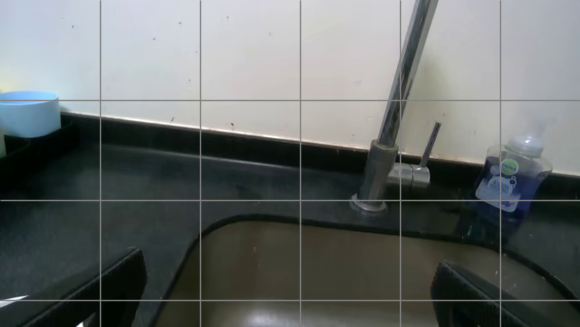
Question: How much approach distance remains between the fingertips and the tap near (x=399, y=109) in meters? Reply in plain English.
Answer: About 0.291 metres along the axis.

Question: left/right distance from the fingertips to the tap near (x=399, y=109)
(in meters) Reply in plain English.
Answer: About 0.133 metres to the right.

